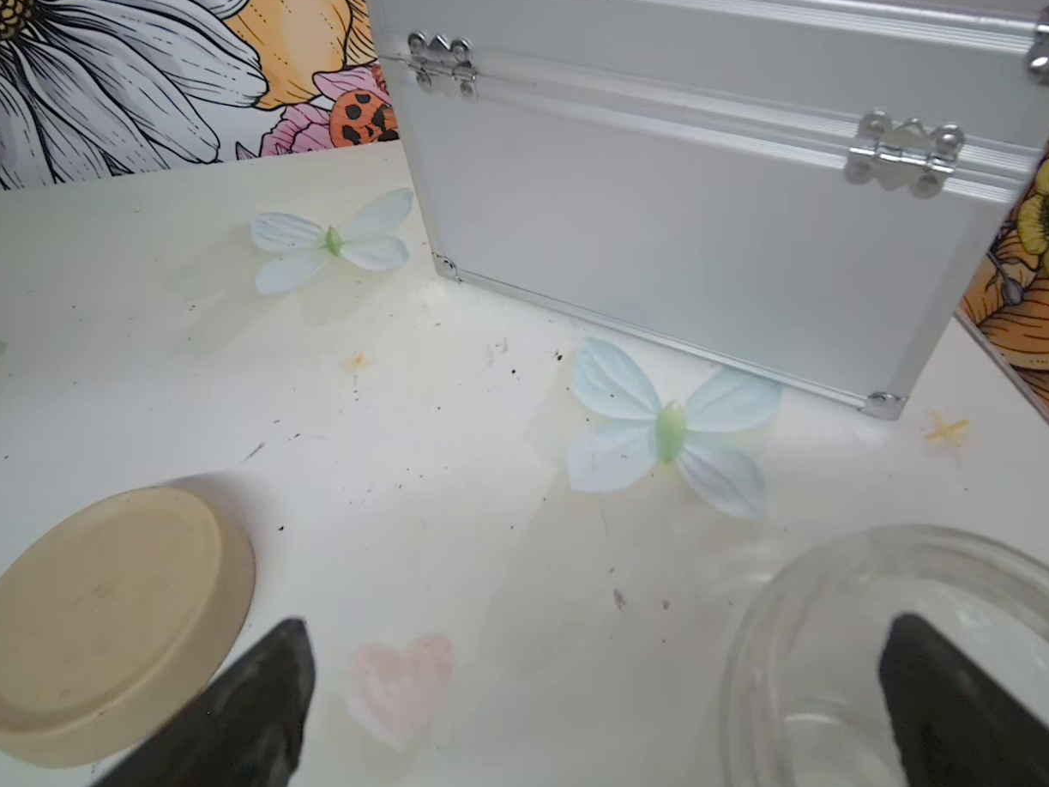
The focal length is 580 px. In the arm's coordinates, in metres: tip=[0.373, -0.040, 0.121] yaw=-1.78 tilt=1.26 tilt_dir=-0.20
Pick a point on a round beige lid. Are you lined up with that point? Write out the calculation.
Round beige lid: pixel (100, 634)
Where the gripper would land if lowered straight down: (614, 783)
Gap right in the picture ~ -0.175 m
Gap up in the picture ~ 0.035 m
Picture right, in the arm's axes = (cos(yaw), sin(yaw)) = (cos(-1.78), sin(-1.78)) = (-0.208, -0.978)
Picture up, in the arm's axes = (-sin(yaw), cos(yaw)) = (0.978, -0.208)
Move = gap right * picture right + gap up * picture up = -0.175 * (-0.208, -0.978) + 0.035 * (0.978, -0.208) = (0.071, 0.164) m
Goal = tip + move = (0.373, -0.040) + (0.071, 0.164) = (0.444, 0.124) m
Distance to move = sqrt(0.071**2 + 0.164**2) = 0.179 m
Lined up (within 0.02 m)? 0.179 >= 0.02, so no
